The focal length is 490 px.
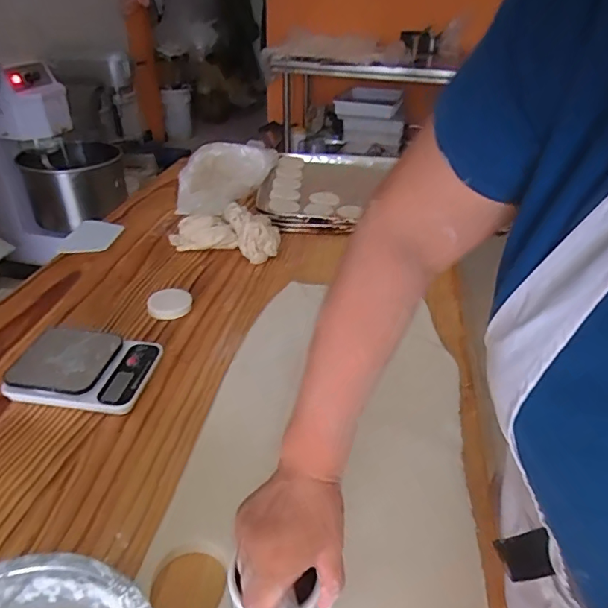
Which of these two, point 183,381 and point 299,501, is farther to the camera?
point 183,381

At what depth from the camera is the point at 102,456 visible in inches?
22.59

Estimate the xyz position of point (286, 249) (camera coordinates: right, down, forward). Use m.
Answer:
(-0.033, -0.100, 0.905)

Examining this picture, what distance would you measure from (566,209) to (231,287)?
25.62 inches

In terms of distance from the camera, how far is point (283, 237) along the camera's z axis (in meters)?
0.924

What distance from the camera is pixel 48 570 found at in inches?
15.50

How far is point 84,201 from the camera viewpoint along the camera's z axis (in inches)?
54.13

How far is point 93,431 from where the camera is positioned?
0.599 meters

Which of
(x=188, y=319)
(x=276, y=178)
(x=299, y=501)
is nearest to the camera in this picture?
(x=299, y=501)

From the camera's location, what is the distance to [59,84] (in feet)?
3.797

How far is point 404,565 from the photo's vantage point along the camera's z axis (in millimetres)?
449

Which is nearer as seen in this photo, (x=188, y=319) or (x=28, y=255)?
(x=188, y=319)

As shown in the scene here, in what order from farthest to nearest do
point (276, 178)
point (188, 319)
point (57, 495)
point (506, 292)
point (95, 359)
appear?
point (276, 178)
point (188, 319)
point (95, 359)
point (57, 495)
point (506, 292)

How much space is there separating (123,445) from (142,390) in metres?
0.076

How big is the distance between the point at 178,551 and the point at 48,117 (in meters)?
1.139

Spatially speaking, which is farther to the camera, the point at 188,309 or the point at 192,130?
the point at 192,130

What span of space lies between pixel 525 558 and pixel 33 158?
140.7 centimetres

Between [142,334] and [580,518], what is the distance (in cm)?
63.0

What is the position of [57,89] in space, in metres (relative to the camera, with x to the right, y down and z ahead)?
(-0.587, -0.509, 1.161)

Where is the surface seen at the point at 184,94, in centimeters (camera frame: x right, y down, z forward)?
(-36.9, -64.7, 150.7)

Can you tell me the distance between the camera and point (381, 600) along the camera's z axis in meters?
0.422

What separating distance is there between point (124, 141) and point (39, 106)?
28.6 cm

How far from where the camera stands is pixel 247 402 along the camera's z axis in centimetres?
55.0
